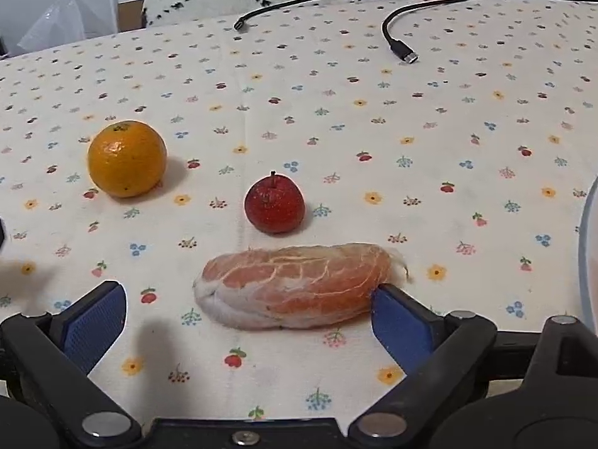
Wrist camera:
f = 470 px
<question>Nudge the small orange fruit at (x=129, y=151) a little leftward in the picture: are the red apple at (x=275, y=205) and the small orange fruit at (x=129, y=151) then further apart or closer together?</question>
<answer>Further apart</answer>
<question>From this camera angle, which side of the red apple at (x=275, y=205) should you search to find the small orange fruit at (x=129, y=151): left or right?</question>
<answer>Left</answer>
